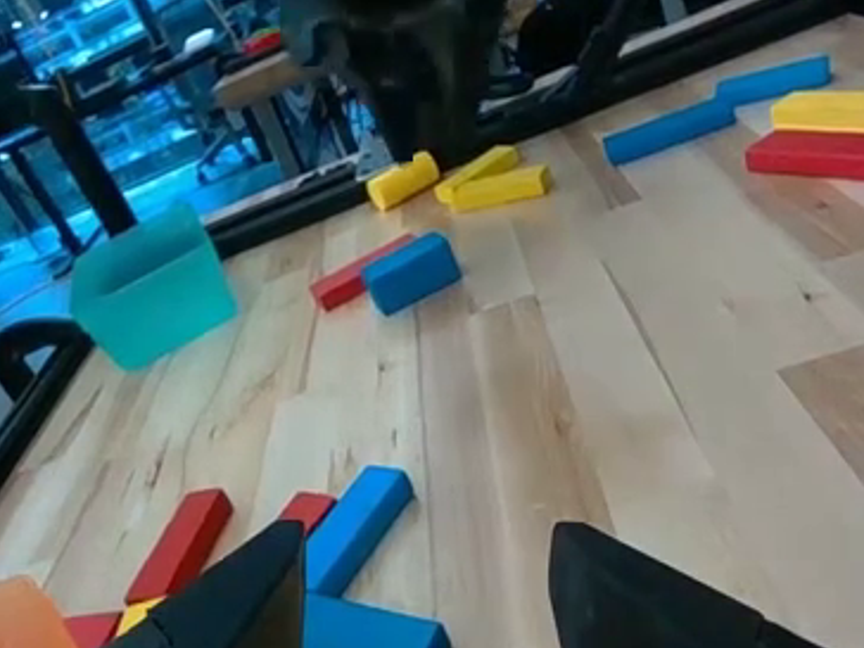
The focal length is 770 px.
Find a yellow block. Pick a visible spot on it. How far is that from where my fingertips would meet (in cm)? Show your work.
Where the fingertips would meet: at (434, 560), depth ≈ 11.0 cm
Yellow block: at (523, 183), depth ≈ 59.9 cm
Forward = object depth − fingertip depth = 59.9 − 11.0 = 48.9 cm
Right of the fingertips ≈ 11.5 cm
Down from the fingertips ≈ -20.8 cm
Distance = √(forward² + right² + down²) = √(48.9² + 11.5² + (-20.8)²) = 54.4 cm
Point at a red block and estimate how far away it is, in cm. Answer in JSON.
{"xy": [179, 556], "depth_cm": 38.4}
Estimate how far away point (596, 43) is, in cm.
67.2
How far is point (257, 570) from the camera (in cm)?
8.7
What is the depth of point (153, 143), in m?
3.931
